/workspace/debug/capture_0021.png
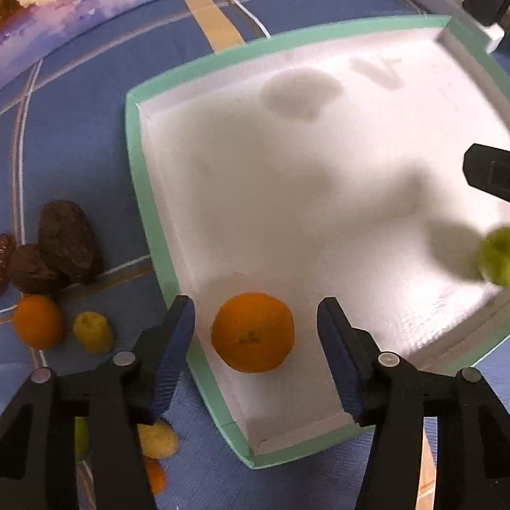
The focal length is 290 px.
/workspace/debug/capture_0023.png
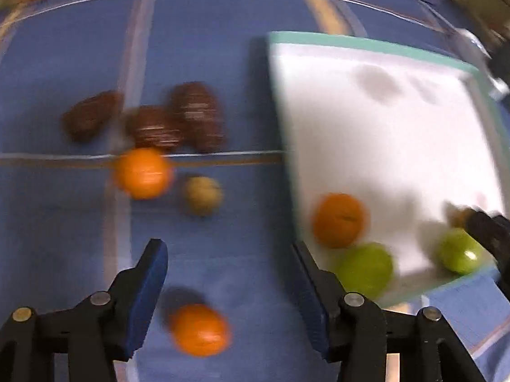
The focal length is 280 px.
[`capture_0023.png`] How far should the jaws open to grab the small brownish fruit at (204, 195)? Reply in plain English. The estimated width of the small brownish fruit at (204, 195) is 0.026 meters.
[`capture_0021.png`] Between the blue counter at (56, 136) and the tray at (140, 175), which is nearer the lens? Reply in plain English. Of the two, the tray at (140, 175) and the blue counter at (56, 136), the one nearest the camera is the tray.
